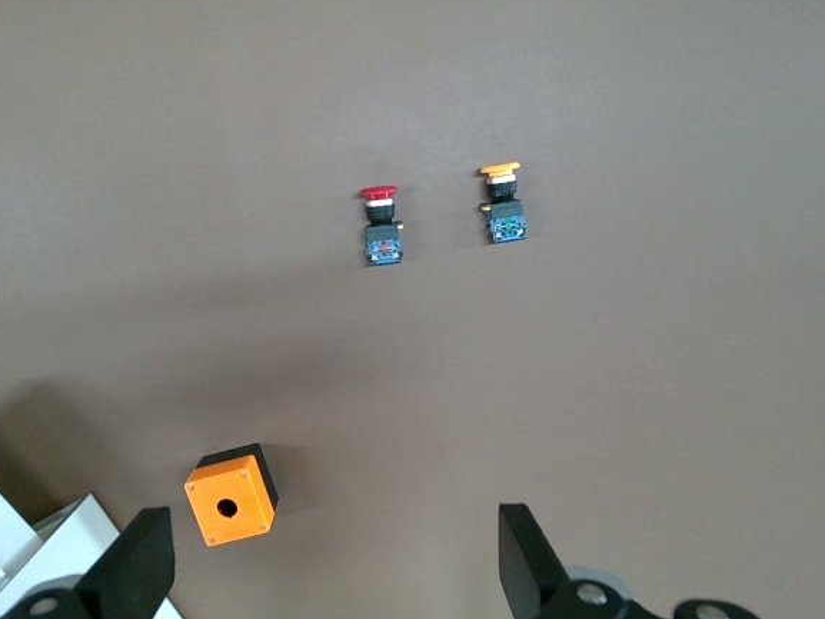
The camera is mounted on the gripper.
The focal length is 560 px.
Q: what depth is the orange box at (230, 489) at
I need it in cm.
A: 57.9 centimeters
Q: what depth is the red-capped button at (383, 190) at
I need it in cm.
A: 55.1 centimeters
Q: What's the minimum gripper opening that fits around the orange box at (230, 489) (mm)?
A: 87 millimeters
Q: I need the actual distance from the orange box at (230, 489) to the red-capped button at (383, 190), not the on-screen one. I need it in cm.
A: 34.7 centimeters
